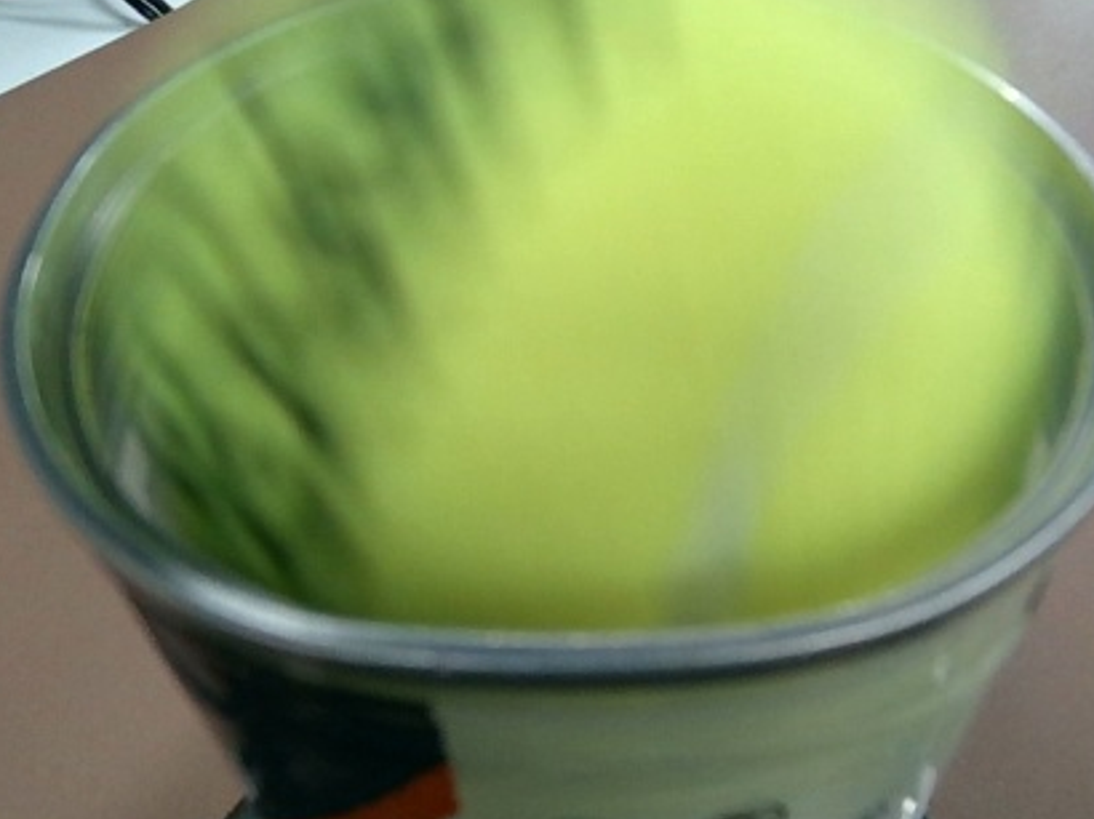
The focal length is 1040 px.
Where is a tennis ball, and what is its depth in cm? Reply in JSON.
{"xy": [599, 278], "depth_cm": 12.5}
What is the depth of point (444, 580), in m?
0.124
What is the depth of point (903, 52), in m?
0.120
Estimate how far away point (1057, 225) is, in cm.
10.8
